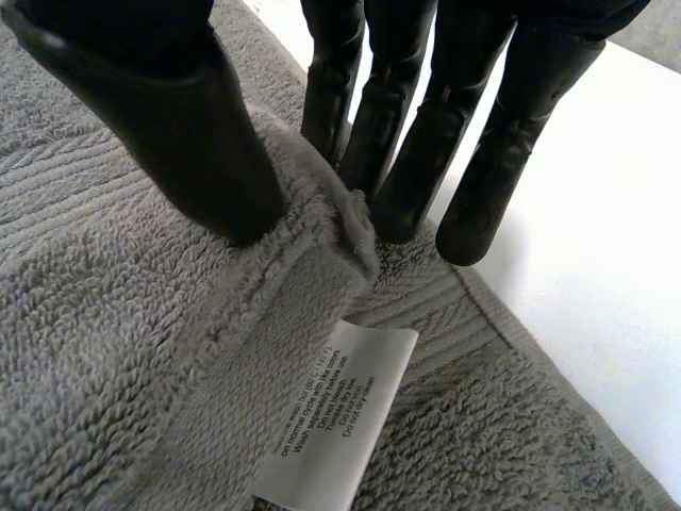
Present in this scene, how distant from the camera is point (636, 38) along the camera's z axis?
45.6cm

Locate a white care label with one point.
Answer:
[331,427]
